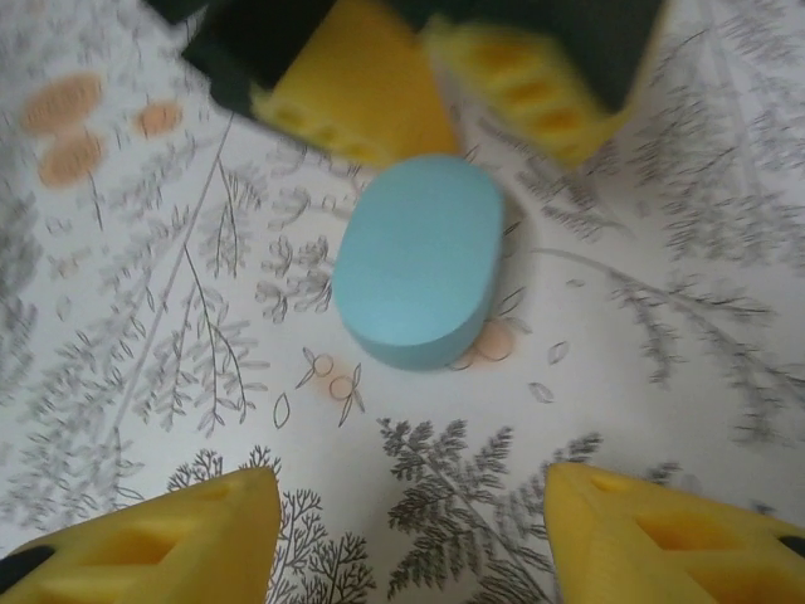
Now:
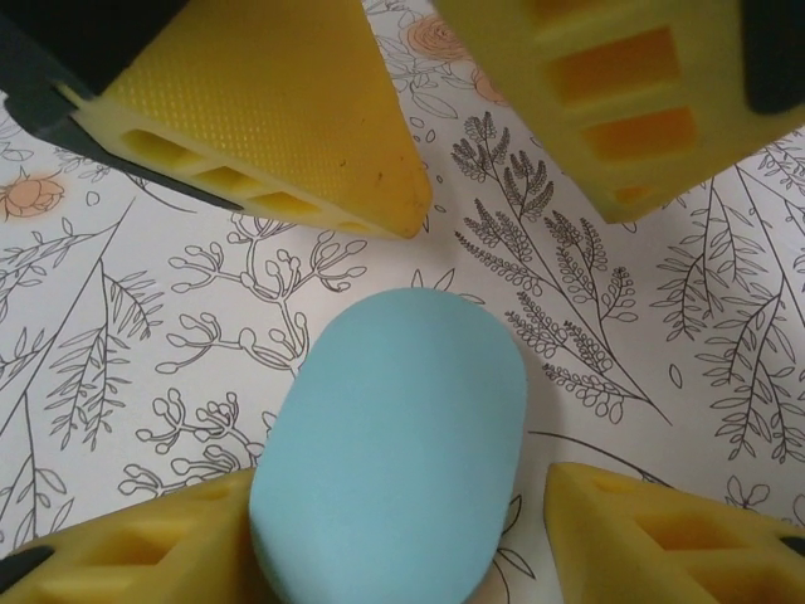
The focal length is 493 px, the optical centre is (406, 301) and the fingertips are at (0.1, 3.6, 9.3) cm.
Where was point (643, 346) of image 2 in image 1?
[621, 189]
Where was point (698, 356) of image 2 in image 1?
[662, 194]
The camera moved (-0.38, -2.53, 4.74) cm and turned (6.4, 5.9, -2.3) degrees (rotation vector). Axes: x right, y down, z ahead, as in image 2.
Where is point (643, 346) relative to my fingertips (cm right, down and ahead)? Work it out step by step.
Same point in image 1: (621, 189)
Lens distortion: small
With the camera's turn undone = (621, 189) rotated by (-6.4, -5.9, 2.3) degrees = (563, 256)
Disparity in y = 256 - 346 = -90 px
Pixels from centre = 256 - 301 = -45 px
Depth = (focal length × move down - pixels from centre × move ahead) / disparity = (493 × (-2.53) - (-45) × 4.74) / (-90) = (-1247.29 - (-213.3)) / (-90) = -1033.99 / (-90) = 11.5 cm
Right of the camera = (x - centre x) × depth / focal length = (643 - 406) × 11.5 / 493 = 5.5 cm
Down from the camera = (y - centre y) × depth / focal length = (346 - 301) × 11.5 / 493 = 1.0 cm
Offset = (right, down, depth) - fingertips = (5.5, 1.0, 11.5) - (0.1, 3.6, 9.3) = (5.4, -2.6, 2.2) cm
Would closing now pinch that exact spot? no
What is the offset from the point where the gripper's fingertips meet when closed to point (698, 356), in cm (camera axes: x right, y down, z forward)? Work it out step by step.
Same point in image 1: (662, 194)
Lens distortion: small
With the camera's turn undone = (662, 194) rotated by (-6.4, -5.9, 2.3) degrees = (600, 263)
Disparity in x = 600 - 698 = -98 px
Pixels from centre = 600 - 406 = 194 px
Depth = (focal length × move right - pixels from centre × move ahead) / disparity = (493 × (-0.38) - 194 × 4.74) / (-98) = (-187.34 - 919.56) / (-98) = -1106.9 / (-98) = 11.3 cm
Right of the camera = (x - centre x) × depth / focal length = (698 - 406) × 11.3 / 493 = 6.7 cm
Down from the camera = (y - centre y) × depth / focal length = (356 - 301) × 11.3 / 493 = 1.3 cm
Offset = (right, down, depth) - fingertips = (6.7, 1.3, 11.3) - (0.1, 3.6, 9.3) = (6.6, -2.3, 2.0) cm
Would closing now pinch that exact spot? no
